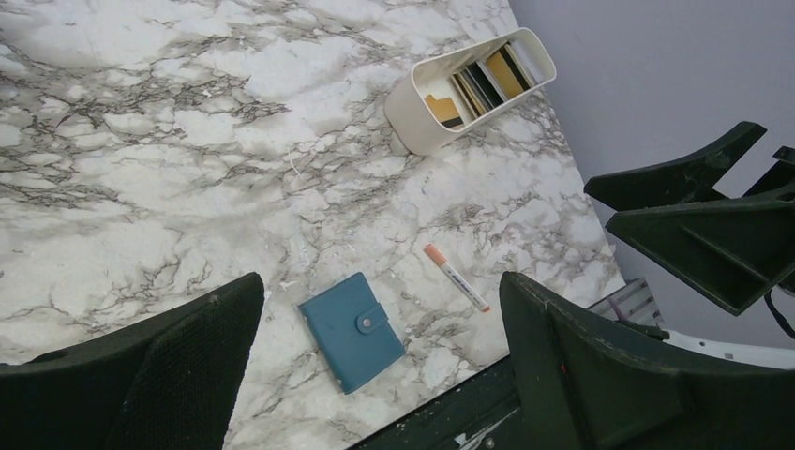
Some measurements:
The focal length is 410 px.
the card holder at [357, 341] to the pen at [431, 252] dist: 160 mm
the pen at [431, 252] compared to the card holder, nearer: the card holder
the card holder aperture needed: 81 mm
